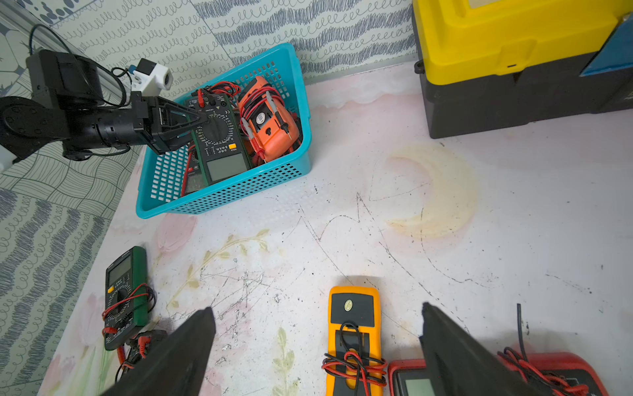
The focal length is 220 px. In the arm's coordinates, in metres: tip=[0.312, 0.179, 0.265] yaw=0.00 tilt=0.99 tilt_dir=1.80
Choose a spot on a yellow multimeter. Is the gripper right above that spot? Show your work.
Yellow multimeter: at (354, 301)
Where the gripper would land: (371, 319)
Offset right in the picture ≈ -0.019 m
Offset up in the picture ≈ 0.020 m
Picture right, in the arm's axes = (cos(yaw), sin(yaw)) = (cos(0.00), sin(0.00)) = (1.000, 0.000)
Picture up, in the arm's axes = (-sin(yaw), cos(yaw)) = (0.000, 1.000)
Move = offset right * picture right + offset up * picture up = -0.019 * (1.000, 0.000) + 0.020 * (0.000, 1.000) = (-0.019, 0.020) m
Goal = tip + move = (0.312, 0.179) + (-0.019, 0.020) = (0.293, 0.199) m
Length of the move = sqrt((-0.019)^2 + 0.020^2) = 0.028 m
Lined up (within 0.02 m)? 0.028 >= 0.02, so no
